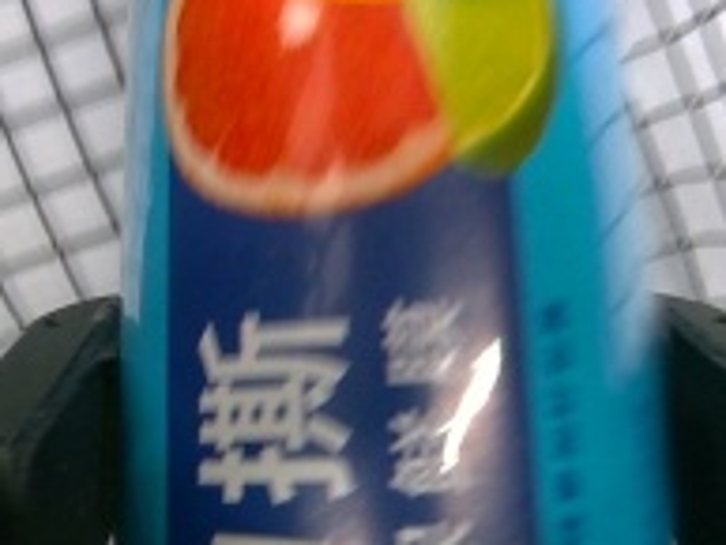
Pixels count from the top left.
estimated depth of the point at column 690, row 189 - 7 in.
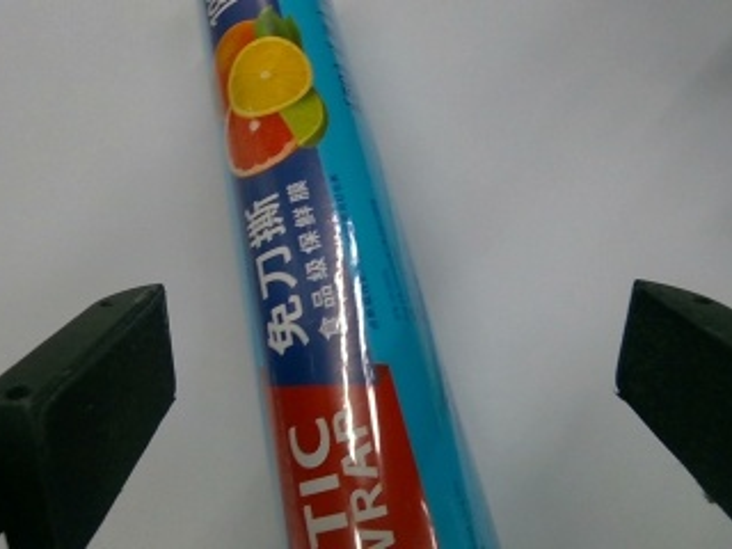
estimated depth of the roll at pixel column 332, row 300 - 5 in.
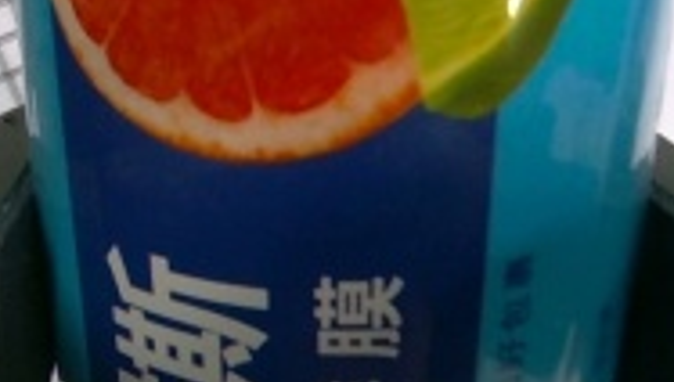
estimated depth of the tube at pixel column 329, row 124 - 2 in.
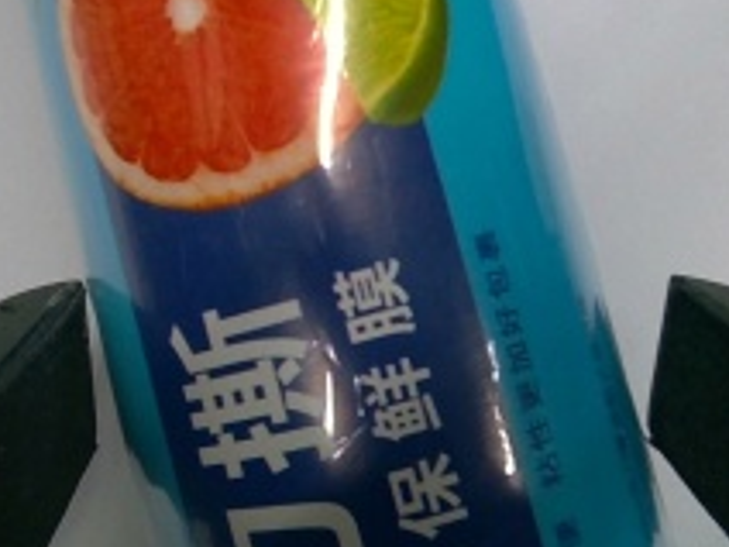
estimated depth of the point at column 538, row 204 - 3 in.
